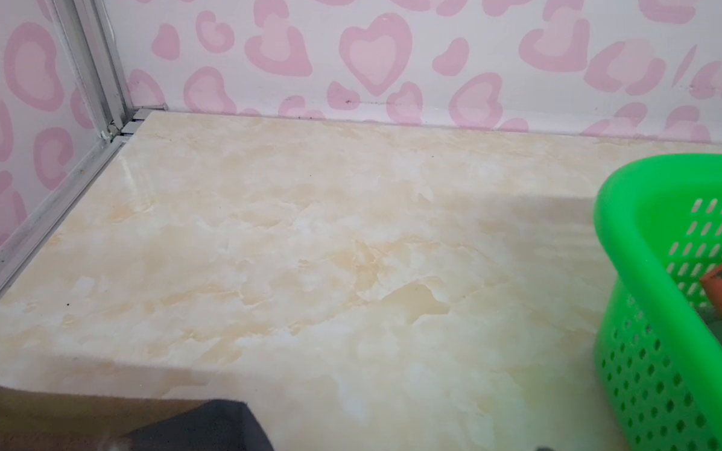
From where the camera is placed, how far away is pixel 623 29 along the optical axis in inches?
16.40

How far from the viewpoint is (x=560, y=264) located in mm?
298

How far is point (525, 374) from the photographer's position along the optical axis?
0.231 metres

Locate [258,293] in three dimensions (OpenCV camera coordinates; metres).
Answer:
(-0.068, 0.042, 0.256)

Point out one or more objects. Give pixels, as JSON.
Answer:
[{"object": "basket", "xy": [642, 230]}]

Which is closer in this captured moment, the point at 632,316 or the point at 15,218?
the point at 632,316

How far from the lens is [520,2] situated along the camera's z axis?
1.316ft

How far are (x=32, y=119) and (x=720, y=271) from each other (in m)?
0.510

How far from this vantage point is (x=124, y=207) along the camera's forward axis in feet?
1.006

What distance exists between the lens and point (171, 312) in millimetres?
240

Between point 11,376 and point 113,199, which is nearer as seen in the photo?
point 11,376

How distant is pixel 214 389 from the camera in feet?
0.680

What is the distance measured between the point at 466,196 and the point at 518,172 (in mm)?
66

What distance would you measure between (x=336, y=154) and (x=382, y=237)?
0.367 ft

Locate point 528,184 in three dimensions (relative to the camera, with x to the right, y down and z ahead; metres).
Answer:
(0.143, -0.032, 0.367)

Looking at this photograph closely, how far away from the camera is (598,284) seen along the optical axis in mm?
287

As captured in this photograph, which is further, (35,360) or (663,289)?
(35,360)

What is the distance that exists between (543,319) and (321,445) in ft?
0.509
